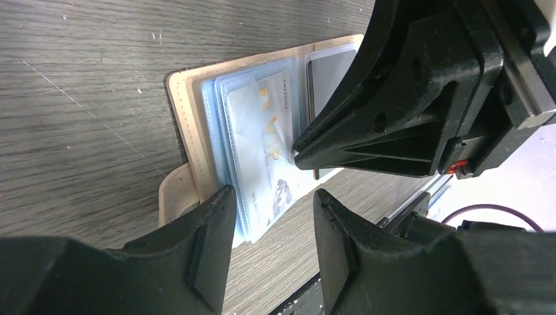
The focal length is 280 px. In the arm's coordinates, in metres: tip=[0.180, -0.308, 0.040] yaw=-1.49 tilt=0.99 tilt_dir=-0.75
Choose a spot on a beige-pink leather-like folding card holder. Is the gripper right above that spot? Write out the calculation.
Beige-pink leather-like folding card holder: pixel (185, 125)
Spot straight below the gripper: (253, 186)
Gap right in the picture ≈ -0.034 m
Gap up in the picture ≈ 0.037 m
Picture right, in the arm's axes = (cos(yaw), sin(yaw)) = (cos(-1.49), sin(-1.49)) = (0.081, -0.997)
Picture up, in the arm's axes = (-sin(yaw), cos(yaw)) = (0.997, 0.081)
Move = gap right × picture right + gap up × picture up = -0.034 × (0.081, -0.997) + 0.037 × (0.997, 0.081) = (0.034, 0.037) m
Goal = tip + move = (0.180, -0.308) + (0.034, 0.037) = (0.214, -0.271) m
Length of the move = √(0.034² + 0.037²) = 0.050 m
Lined up (within 0.02 m)? 0.050 ≥ 0.02, so no
